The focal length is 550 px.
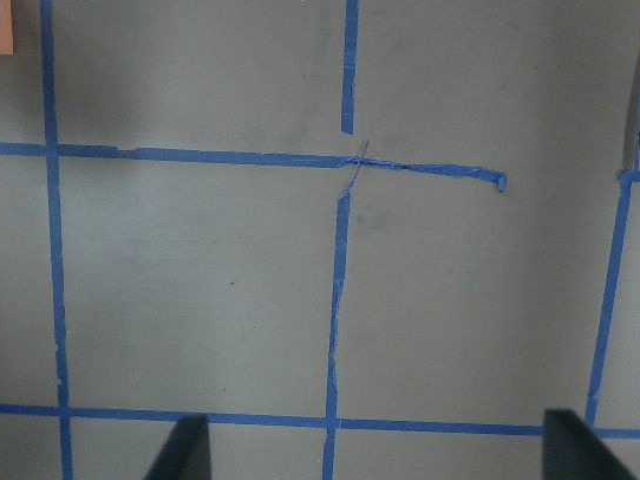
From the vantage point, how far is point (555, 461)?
0.137 metres

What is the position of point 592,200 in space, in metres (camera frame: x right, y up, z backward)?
(0.232, 0.034, -0.462)

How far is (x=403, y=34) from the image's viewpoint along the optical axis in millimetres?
435

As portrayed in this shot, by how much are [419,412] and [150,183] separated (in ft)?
1.034

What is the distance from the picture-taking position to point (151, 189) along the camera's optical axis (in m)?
0.467

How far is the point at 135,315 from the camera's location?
493 millimetres

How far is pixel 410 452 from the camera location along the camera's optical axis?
0.518 meters

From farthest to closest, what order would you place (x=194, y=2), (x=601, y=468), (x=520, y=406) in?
1. (x=520, y=406)
2. (x=194, y=2)
3. (x=601, y=468)

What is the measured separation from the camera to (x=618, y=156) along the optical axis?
0.453 m

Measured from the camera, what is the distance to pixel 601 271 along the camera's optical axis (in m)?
0.476

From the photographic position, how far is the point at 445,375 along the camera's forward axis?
0.500 metres

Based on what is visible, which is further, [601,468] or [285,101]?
[285,101]

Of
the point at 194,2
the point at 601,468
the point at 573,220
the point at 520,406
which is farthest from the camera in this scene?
the point at 520,406

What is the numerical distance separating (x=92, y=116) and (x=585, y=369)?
0.482 metres

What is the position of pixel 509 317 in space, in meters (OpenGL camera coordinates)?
(0.168, -0.069, -0.487)

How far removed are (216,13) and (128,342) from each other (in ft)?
0.962

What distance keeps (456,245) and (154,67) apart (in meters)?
0.292

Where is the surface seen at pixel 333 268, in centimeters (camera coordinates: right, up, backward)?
(1.2, -2.5, -48.0)

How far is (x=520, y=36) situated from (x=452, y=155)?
0.353 ft

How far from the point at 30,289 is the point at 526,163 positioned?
442mm

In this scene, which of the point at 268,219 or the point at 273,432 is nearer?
the point at 268,219

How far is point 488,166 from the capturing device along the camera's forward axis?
45.7 centimetres

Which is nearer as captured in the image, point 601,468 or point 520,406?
point 601,468
